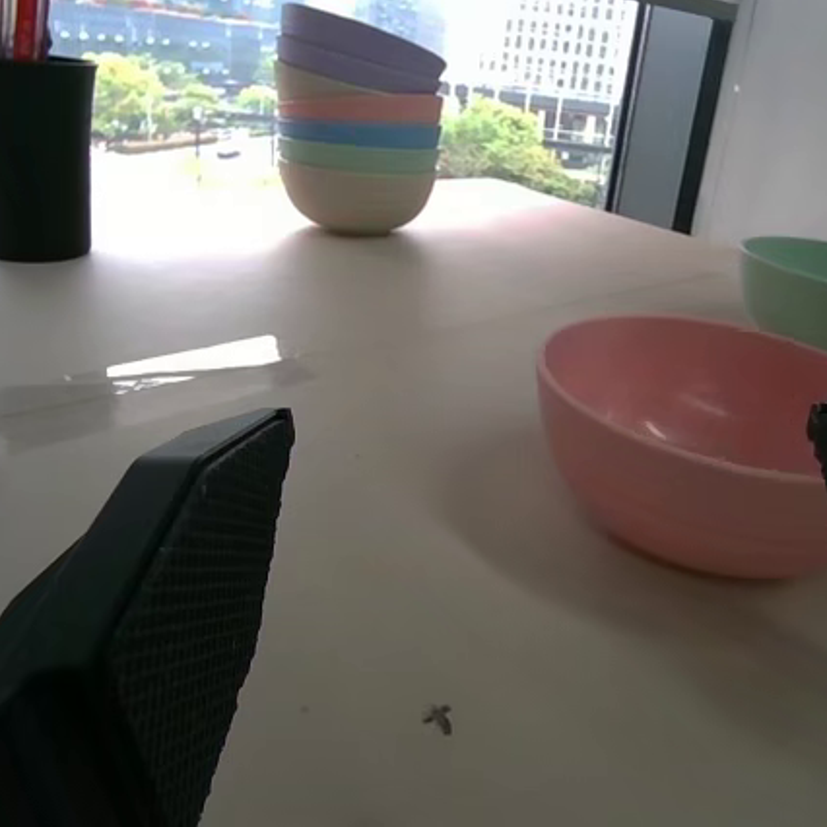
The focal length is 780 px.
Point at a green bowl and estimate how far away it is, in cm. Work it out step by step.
Pixel: (321, 156)
Edges: (281, 152), (436, 163)
Size in the image = sqrt((436 - 281)^2 + (163 - 152)^2) = 155 px
Physical size: about 11.5 cm
Distance = focal length * physical size / size in the image = 780 * 11.5 / 155 = 57.9 cm
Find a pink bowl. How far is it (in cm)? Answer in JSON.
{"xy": [674, 414], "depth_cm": 30.7}
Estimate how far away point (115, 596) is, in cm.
6.0
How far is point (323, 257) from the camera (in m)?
0.542
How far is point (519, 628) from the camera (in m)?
0.211
